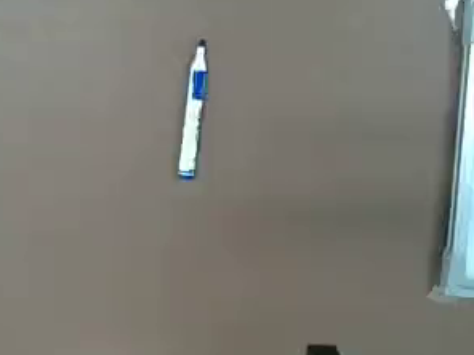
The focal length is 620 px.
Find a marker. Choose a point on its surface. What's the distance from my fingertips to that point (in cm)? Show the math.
Where the fingertips would meet: at (126, 354), depth ≈ 15.6 cm
Marker: at (197, 71), depth ≈ 60.9 cm
Forward = object depth - fingertip depth = 60.9 - 15.6 = 45.3 cm
Right of the fingertips ≈ 4.5 cm
Down from the fingertips ≈ -13.1 cm
Total distance = √(forward² + right² + down²) = √(45.3² + 4.5² + (-13.1)²) = 47.4 cm
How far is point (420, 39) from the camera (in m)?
0.601
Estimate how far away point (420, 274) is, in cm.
63.2
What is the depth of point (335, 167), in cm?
62.2
